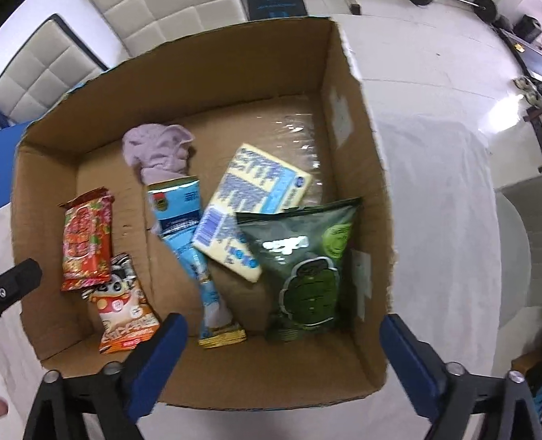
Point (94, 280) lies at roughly 20.1 centimetres from the camera.
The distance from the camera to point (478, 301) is 18.5 centimetres.
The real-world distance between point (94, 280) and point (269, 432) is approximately 24.4 centimetres.
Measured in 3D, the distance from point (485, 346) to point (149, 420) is 41.8 centimetres.
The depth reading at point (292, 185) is 20.6 centimetres.
